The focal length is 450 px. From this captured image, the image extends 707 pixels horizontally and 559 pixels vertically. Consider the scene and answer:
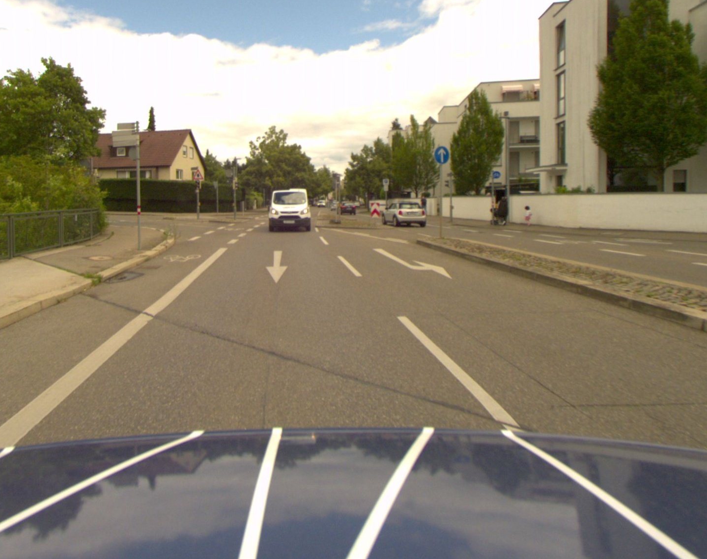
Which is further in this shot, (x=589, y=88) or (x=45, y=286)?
(x=589, y=88)

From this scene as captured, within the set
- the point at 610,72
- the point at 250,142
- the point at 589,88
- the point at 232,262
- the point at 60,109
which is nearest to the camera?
the point at 232,262

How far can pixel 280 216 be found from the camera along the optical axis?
1996 centimetres

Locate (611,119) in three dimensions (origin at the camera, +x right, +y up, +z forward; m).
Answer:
(11.24, 7.24, 21.28)

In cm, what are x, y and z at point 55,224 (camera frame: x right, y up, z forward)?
(-912, 157, 1225)

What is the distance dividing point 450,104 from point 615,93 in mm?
35065

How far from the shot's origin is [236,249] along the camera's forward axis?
14.5 metres

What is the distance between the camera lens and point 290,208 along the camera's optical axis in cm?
2109

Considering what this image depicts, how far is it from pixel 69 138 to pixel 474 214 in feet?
84.7

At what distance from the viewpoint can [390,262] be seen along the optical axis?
1158 cm

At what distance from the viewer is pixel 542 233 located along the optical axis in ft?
71.6

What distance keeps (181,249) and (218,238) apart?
3.67 meters

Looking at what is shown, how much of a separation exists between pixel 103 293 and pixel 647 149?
72.6ft

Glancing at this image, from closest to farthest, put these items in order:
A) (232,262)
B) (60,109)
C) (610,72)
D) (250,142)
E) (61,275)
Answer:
(61,275), (232,262), (60,109), (610,72), (250,142)

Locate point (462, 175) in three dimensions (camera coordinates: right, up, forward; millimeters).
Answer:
(8422, 8433, 36942)

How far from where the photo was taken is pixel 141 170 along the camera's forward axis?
4467cm

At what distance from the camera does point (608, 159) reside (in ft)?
76.2

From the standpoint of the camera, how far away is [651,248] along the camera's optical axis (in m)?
16.1

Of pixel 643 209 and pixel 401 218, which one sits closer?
pixel 643 209

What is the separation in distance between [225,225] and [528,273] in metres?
19.9

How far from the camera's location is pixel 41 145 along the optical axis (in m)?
19.1

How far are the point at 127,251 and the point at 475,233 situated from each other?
580 inches

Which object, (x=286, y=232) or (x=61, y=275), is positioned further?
(x=286, y=232)
